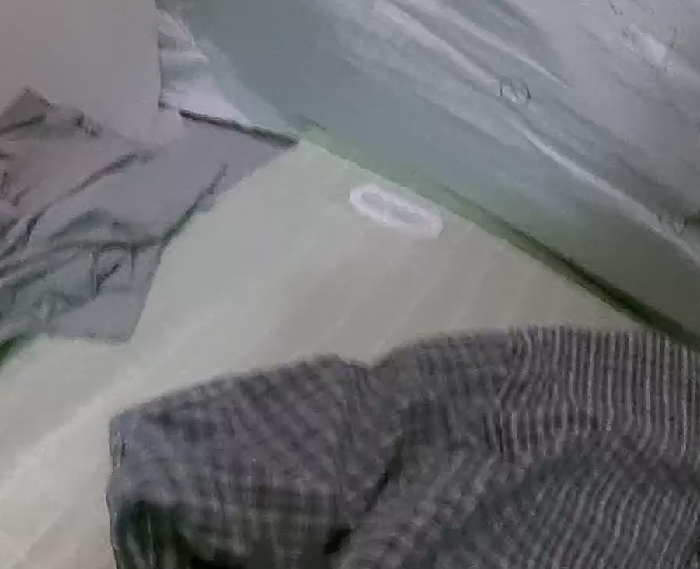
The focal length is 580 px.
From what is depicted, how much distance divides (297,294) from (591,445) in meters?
0.244

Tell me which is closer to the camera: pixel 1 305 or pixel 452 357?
pixel 1 305

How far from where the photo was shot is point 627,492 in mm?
343

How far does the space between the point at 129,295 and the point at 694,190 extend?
503 mm

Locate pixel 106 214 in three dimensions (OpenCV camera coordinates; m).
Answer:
(-0.172, -0.057, 0.393)

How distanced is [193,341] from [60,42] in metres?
0.373

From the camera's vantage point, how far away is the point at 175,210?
18.73 inches

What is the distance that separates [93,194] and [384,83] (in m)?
0.315

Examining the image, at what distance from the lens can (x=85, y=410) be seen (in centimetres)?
31.7

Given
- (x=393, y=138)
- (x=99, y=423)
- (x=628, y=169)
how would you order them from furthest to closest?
(x=393, y=138), (x=628, y=169), (x=99, y=423)

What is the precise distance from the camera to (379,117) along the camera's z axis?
1.979 feet

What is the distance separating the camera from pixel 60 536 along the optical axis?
0.250 metres

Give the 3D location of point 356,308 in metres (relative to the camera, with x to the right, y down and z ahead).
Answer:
(0.005, 0.019, 0.456)

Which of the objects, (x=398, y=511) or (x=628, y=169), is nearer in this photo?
(x=398, y=511)

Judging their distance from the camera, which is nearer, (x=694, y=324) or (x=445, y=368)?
(x=445, y=368)

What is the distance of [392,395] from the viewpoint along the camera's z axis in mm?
358

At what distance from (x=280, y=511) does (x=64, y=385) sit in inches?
6.84

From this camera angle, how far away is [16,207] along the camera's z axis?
0.361 m

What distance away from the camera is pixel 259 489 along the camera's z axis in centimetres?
24.8

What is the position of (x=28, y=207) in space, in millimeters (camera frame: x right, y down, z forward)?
(-228, -67, 374)

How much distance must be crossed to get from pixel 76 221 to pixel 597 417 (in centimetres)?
38.1

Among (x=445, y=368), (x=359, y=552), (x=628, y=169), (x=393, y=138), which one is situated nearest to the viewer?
(x=359, y=552)

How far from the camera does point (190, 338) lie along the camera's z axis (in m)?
0.388
